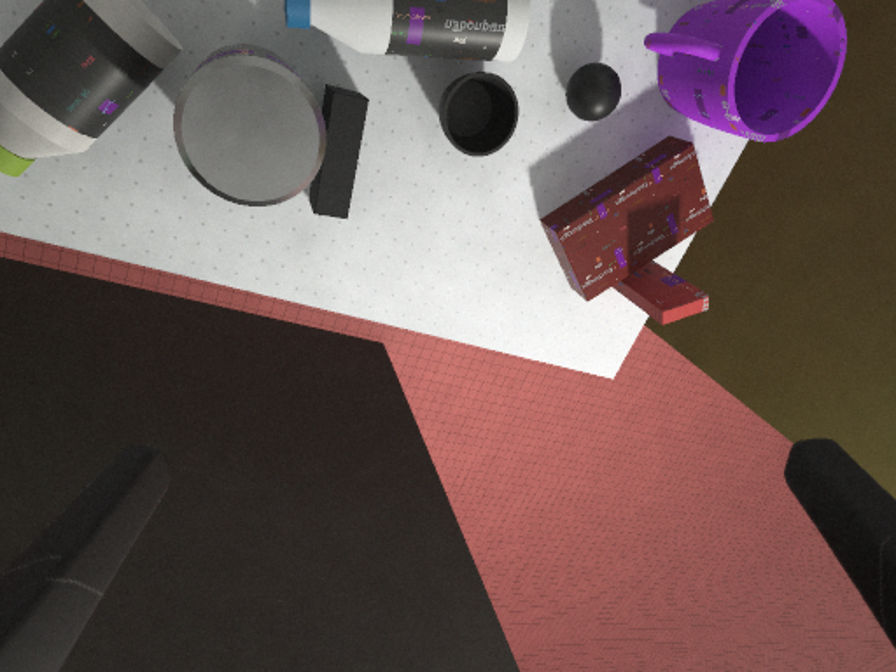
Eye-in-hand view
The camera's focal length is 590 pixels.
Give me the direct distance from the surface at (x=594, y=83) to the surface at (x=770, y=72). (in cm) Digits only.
15.3
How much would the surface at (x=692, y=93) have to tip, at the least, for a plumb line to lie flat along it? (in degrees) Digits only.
3
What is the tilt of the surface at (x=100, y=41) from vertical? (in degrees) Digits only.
86
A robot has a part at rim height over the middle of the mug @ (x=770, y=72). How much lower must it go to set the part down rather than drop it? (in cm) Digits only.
8.6
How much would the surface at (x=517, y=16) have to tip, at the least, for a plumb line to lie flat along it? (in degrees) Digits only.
89
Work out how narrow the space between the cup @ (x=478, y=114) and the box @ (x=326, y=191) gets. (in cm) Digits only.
5.0
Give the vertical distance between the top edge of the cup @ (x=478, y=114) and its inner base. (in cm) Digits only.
3.1
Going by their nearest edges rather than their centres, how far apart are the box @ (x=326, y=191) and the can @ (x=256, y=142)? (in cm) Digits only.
0.8
